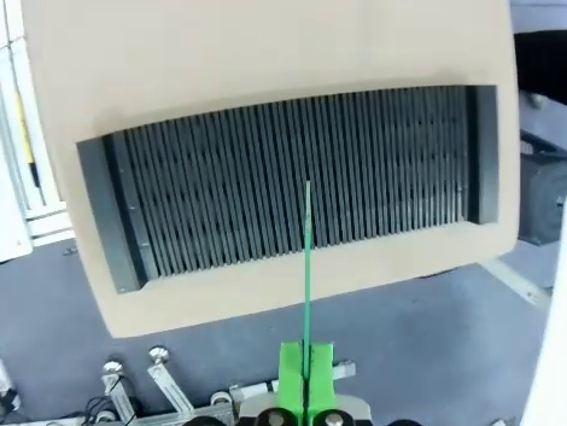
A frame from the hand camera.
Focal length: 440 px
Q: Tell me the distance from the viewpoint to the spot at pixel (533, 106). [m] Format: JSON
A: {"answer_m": 1.51}
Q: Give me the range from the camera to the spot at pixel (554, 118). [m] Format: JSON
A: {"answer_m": 1.54}
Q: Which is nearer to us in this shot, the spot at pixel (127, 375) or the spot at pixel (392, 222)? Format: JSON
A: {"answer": "spot at pixel (392, 222)"}
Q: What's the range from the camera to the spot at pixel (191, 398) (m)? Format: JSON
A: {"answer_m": 1.62}
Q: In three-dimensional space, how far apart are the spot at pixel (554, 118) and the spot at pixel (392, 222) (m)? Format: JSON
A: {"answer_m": 1.48}
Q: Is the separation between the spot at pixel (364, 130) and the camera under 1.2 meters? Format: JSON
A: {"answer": true}
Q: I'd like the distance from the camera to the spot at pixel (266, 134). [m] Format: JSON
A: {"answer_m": 0.47}
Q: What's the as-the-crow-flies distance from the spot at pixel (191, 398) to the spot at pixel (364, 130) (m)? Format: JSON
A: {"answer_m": 1.50}
